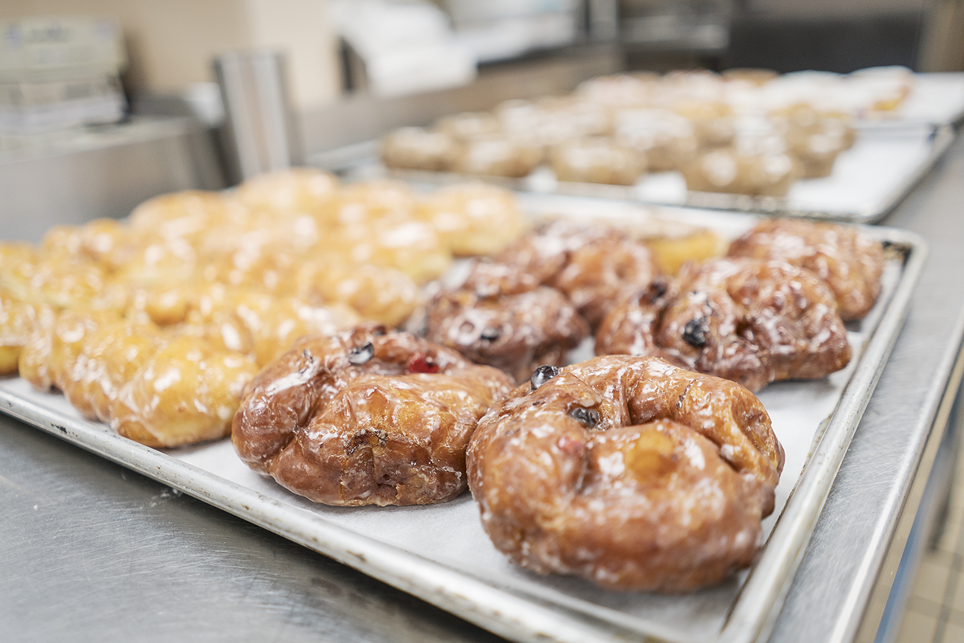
Roughly how long would you say the metal baking tray @ 829,196 is?
[1] 2.382 meters
[2] 0.610 meters
[3] 1.205 meters
[4] 0.309 meters

[2] 0.610 meters

